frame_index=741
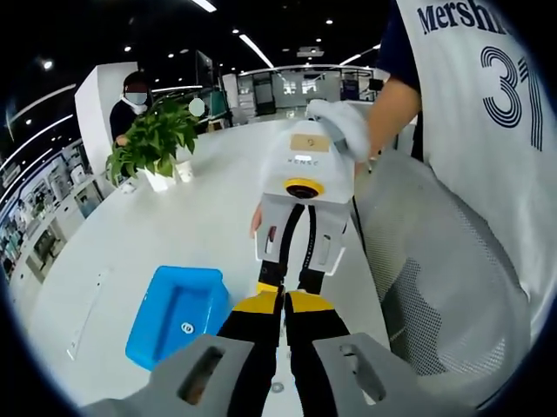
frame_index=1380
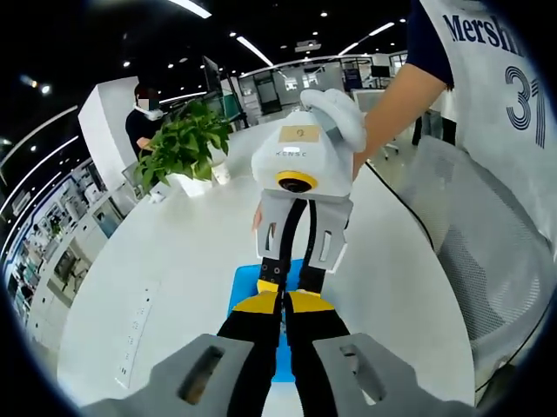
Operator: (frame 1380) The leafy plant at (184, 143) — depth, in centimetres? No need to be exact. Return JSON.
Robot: {"answer_cm": 47}
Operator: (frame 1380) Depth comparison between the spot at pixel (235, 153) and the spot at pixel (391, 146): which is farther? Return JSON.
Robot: {"answer": "spot at pixel (391, 146)"}
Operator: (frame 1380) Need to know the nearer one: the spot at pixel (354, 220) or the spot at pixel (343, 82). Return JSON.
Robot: {"answer": "spot at pixel (354, 220)"}
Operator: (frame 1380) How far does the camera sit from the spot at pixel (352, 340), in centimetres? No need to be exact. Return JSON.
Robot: {"answer_cm": 5}
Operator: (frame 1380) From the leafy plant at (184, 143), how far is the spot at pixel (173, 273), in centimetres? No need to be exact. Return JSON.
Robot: {"answer_cm": 37}
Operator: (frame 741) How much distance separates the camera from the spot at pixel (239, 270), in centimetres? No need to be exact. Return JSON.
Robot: {"answer_cm": 29}
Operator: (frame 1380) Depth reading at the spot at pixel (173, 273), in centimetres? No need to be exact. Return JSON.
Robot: {"answer_cm": 35}
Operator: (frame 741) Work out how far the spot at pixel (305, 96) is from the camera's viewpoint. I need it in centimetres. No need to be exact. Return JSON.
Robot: {"answer_cm": 512}
